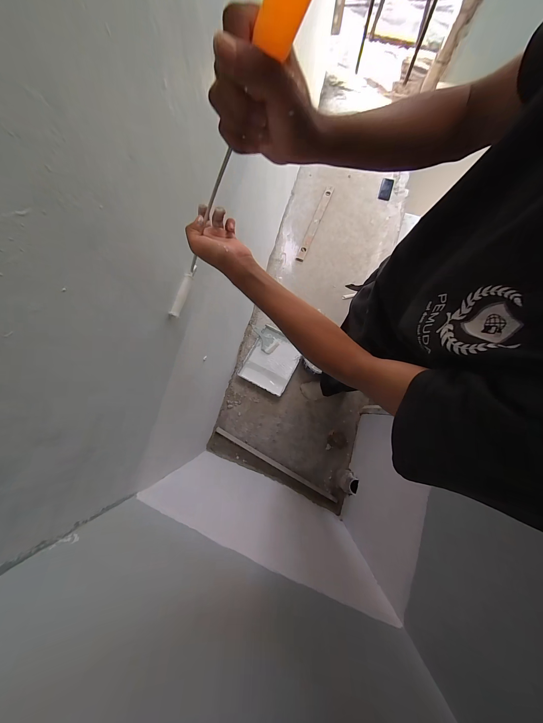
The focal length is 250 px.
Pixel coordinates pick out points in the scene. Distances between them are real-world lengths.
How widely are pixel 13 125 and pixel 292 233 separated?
5.535 ft

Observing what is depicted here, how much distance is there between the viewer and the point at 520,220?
0.724ft

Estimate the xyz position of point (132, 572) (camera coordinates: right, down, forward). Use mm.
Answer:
(-251, 383, 455)

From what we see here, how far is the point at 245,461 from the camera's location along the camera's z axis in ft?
4.70

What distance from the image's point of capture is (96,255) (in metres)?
0.37

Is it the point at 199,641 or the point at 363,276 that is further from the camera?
the point at 363,276

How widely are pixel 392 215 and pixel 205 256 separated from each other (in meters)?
1.80

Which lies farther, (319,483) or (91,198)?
(319,483)

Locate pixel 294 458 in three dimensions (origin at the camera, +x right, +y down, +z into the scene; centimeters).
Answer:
(13.1, 55.8, 143.7)

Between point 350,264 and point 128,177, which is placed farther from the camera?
point 350,264

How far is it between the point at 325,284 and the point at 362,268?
262 millimetres

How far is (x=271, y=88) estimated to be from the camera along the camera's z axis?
0.20m

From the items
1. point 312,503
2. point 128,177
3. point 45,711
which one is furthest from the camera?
point 312,503

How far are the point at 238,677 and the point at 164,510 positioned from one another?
0.48 meters

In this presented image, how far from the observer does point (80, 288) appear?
1.166ft

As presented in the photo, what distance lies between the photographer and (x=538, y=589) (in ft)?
1.54

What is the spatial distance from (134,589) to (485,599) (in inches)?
25.10

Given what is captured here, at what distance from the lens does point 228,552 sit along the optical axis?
606mm

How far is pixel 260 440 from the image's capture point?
4.822ft

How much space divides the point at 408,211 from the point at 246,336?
164.3 cm

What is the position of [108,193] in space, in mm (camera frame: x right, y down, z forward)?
(-232, -239, 356)

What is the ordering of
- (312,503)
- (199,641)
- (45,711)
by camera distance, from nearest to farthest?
(45,711), (199,641), (312,503)

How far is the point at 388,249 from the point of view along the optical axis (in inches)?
65.87
